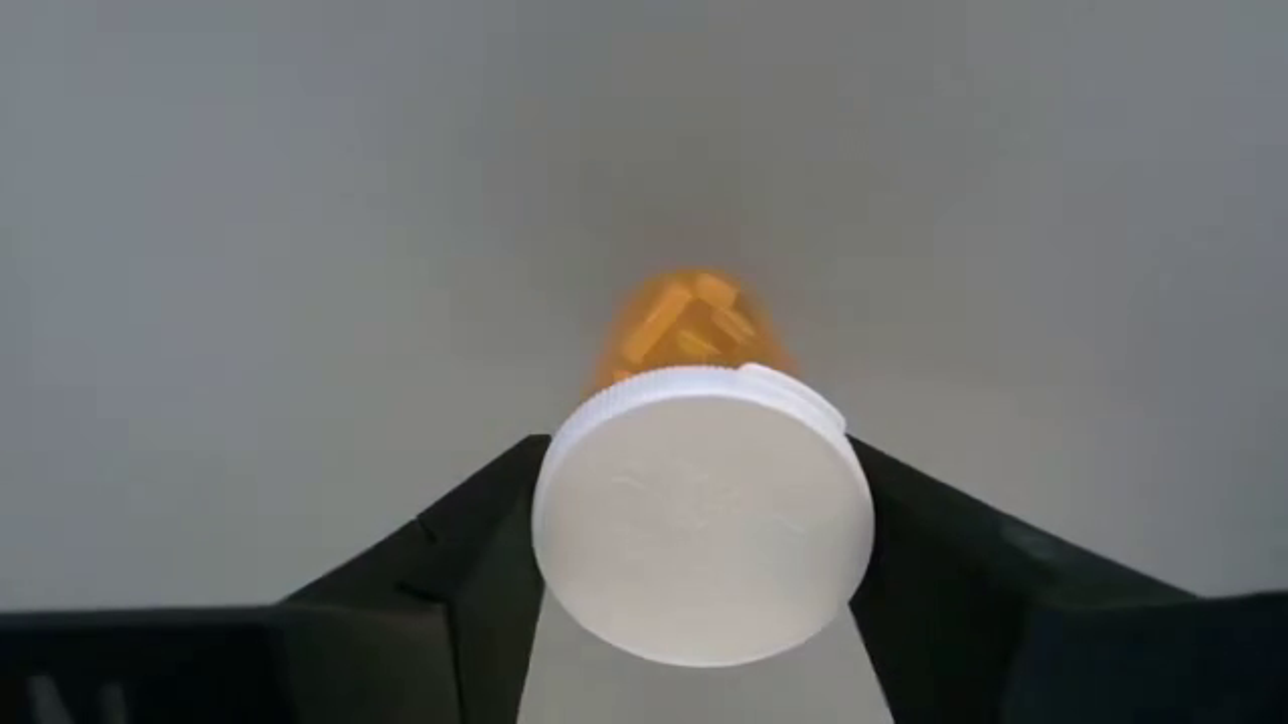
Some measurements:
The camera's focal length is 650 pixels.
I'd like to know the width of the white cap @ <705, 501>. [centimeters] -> About 4.2cm across.
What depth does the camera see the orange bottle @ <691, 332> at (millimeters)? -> It's about 149mm away.
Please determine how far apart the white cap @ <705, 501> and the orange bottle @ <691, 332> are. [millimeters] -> About 75mm apart.
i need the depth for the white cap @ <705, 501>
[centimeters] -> Approximately 7.8cm.
